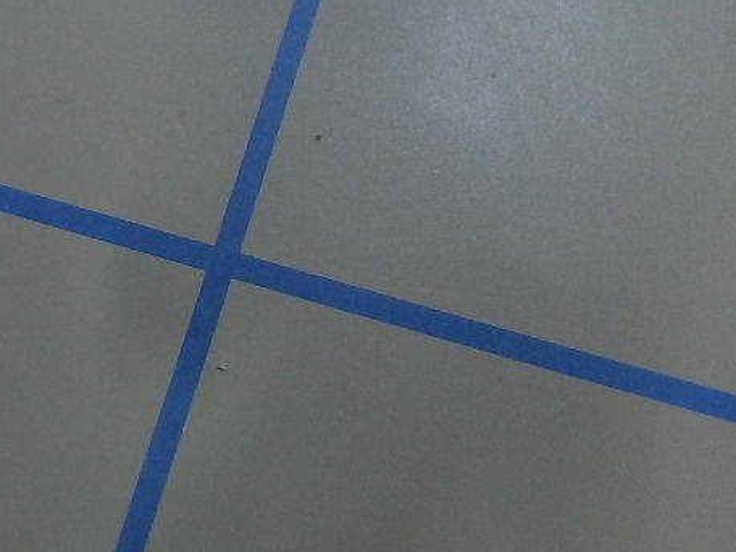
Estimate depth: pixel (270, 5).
0.295 meters
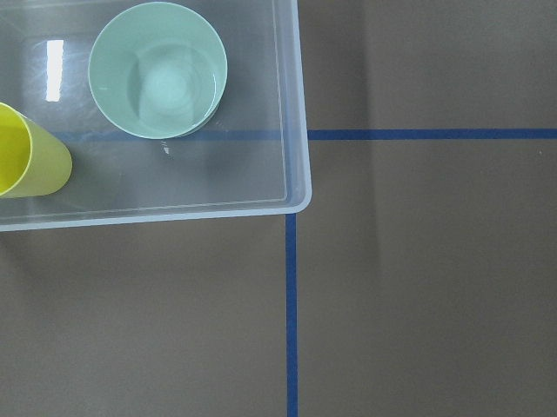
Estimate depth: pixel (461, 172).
0.392 meters
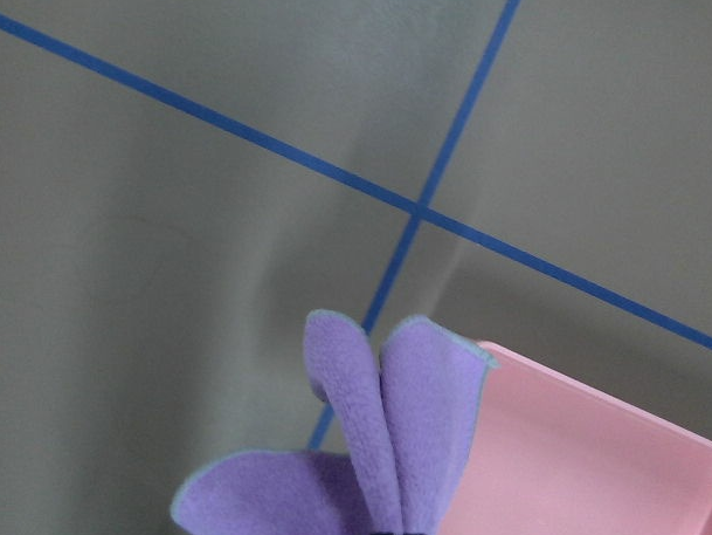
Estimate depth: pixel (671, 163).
0.459 meters
